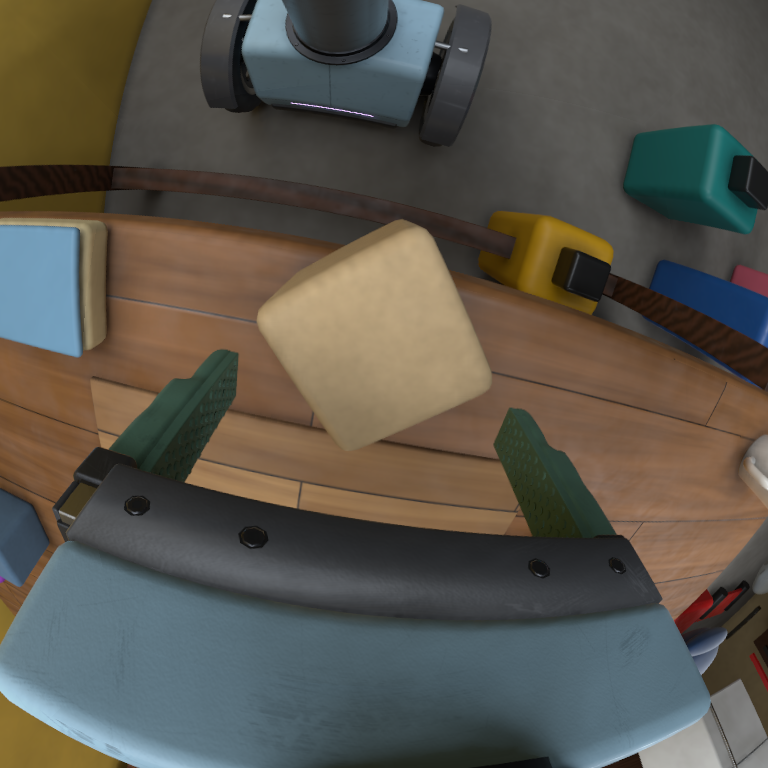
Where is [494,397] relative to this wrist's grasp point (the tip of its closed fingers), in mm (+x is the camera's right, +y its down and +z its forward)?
(83, 2, 115)

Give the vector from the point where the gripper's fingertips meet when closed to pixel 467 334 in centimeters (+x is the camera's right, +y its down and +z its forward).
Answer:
(3.8, -2.7, -0.1)

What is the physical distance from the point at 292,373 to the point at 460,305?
0.243 ft

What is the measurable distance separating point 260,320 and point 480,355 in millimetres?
92

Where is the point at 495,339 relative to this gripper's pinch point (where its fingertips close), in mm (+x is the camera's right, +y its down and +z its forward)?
(78, -37, 95)

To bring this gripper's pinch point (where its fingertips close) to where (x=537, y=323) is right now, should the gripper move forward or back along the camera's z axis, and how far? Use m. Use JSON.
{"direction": "forward", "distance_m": 0.091}

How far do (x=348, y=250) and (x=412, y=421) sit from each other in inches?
3.27

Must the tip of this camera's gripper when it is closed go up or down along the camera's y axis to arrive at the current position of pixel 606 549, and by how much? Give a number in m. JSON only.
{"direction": "down", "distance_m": 0.029}

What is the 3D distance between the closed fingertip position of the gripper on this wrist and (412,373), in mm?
20

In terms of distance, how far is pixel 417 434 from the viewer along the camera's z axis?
0.28 metres

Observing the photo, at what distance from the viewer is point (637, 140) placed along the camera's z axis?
0.80 m

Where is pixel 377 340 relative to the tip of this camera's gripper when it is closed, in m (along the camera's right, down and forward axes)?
(0.001, -0.024, -0.001)

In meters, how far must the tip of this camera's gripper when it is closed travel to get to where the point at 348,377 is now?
0.01

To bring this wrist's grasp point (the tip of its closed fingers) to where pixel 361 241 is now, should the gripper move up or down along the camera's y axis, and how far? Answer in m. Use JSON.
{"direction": "up", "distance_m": 0.077}

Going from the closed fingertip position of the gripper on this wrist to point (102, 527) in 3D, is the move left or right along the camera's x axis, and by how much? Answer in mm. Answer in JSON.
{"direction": "left", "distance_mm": 40}

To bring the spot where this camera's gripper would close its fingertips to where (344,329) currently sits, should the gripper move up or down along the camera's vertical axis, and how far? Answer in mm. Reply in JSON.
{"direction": "up", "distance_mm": 28}

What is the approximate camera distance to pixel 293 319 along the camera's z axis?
14.6 cm

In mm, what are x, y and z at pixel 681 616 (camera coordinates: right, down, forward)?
(1724, 1347, 1462)

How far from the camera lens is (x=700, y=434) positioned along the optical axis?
0.29 metres

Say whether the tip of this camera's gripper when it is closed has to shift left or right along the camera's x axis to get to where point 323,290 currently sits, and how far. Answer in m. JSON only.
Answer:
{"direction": "left", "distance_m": 0.019}
